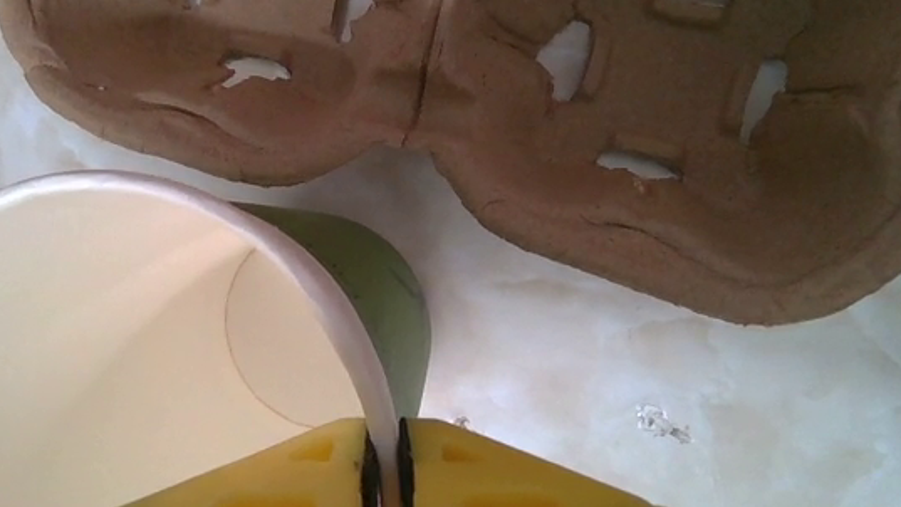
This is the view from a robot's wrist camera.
(1) An arrow drawn on the photo from the cup at [67, 380] to the brown pulp two-cup carrier at [470, 44] points which way horizontally, right or left?
Solution: right
(2) If someone looked at this image through the back of the sheet, on which side of the cup at [67, 380] would they see the brown pulp two-cup carrier at [470, 44], right or left?
Solution: left
(3) Trimming the image upward from its lower edge, which of the brown pulp two-cup carrier at [470, 44] or the cup at [67, 380] is the last to be trimmed off?
Solution: the brown pulp two-cup carrier
(4) Going from the top of the image toward the bottom, which do you get to later: the brown pulp two-cup carrier at [470, 44] or the cup at [67, 380]?
Solution: the cup
